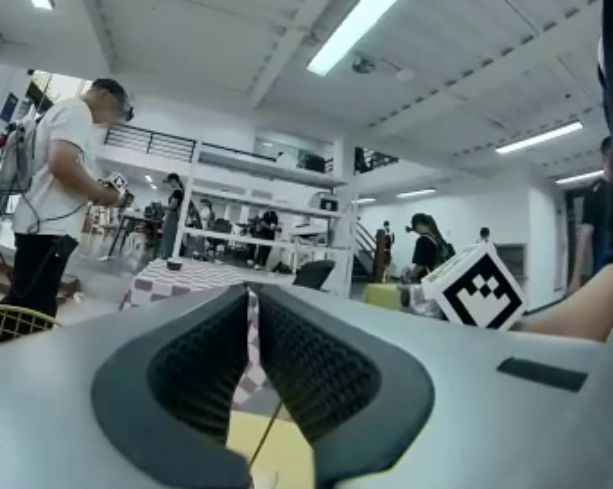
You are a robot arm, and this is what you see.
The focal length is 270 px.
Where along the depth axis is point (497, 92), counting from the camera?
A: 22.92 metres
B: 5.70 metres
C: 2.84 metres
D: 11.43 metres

C: 2.84 metres

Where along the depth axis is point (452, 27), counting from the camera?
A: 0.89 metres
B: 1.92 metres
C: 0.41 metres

B: 1.92 metres

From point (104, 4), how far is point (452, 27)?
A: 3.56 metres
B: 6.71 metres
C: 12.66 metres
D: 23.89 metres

A: 3.56 metres

